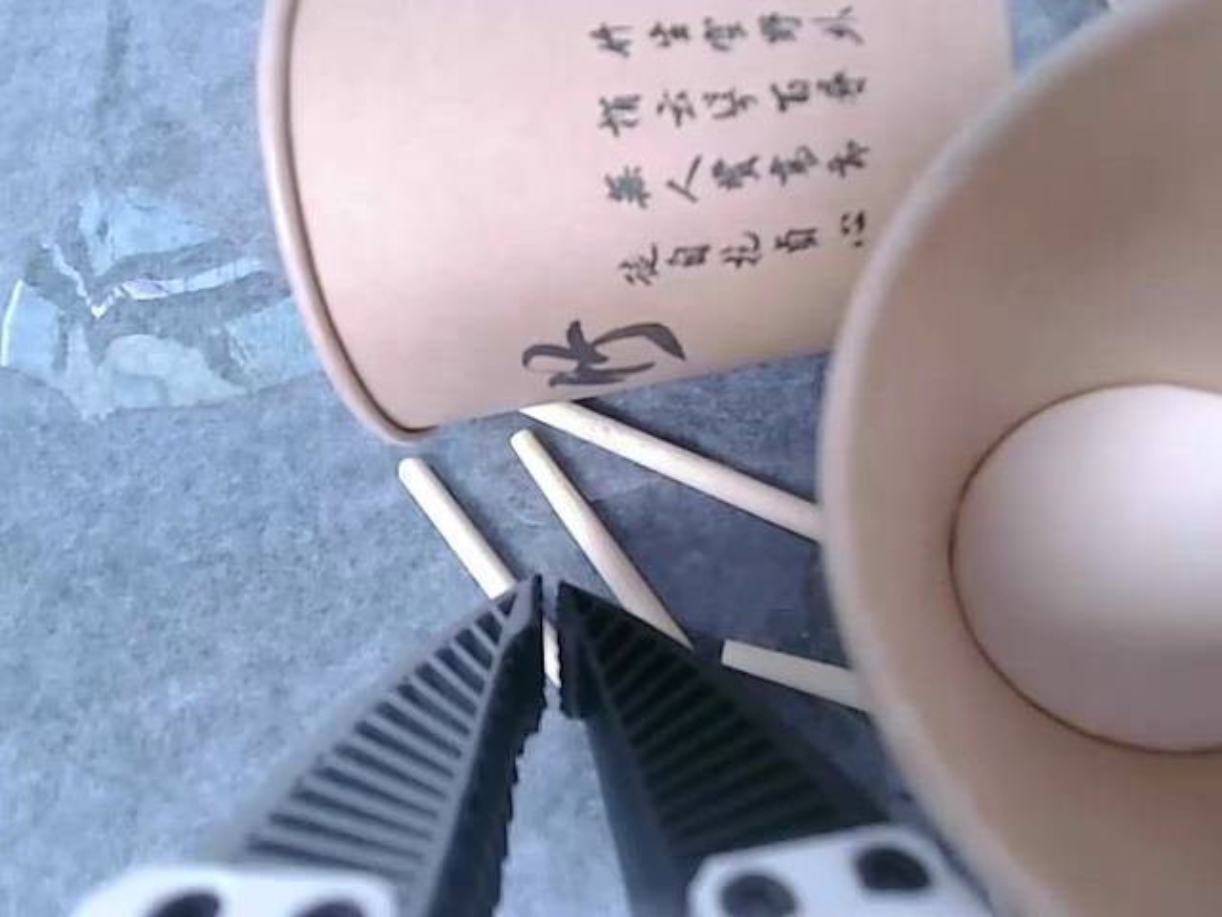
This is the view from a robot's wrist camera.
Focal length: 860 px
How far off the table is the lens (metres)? The camera is 0.15 m above the table.
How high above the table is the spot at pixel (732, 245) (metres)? Relative to the table, the height of the spot at pixel (732, 245) is 0.06 m.
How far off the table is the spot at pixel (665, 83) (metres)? The spot at pixel (665, 83) is 0.07 m above the table.
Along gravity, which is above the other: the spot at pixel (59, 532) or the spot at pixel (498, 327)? The one that's higher is the spot at pixel (498, 327).
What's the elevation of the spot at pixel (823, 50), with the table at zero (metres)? Relative to the table, the height of the spot at pixel (823, 50) is 0.06 m.
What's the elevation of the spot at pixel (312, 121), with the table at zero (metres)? Measured up from the table, the spot at pixel (312, 121) is at 0.07 m.
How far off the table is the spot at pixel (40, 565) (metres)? Relative to the table, the height of the spot at pixel (40, 565) is 0.00 m.
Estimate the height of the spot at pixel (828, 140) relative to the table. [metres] Measured up from the table, the spot at pixel (828, 140) is at 0.06 m.
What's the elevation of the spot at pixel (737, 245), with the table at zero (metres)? Measured up from the table, the spot at pixel (737, 245) is at 0.06 m.
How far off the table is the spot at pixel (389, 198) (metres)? The spot at pixel (389, 198) is 0.07 m above the table.
